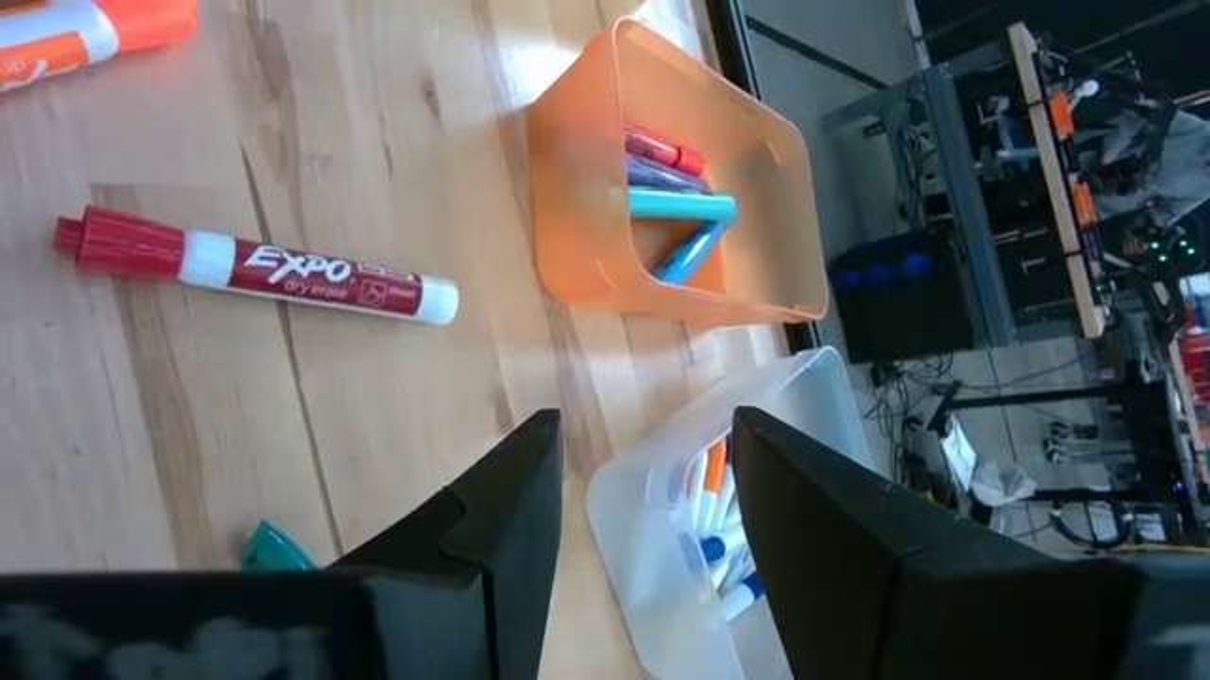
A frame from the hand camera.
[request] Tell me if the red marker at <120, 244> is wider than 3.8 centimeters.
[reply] No.
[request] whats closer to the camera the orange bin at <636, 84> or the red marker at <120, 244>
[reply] The red marker.
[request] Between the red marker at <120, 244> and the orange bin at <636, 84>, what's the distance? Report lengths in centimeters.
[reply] 24 centimeters.
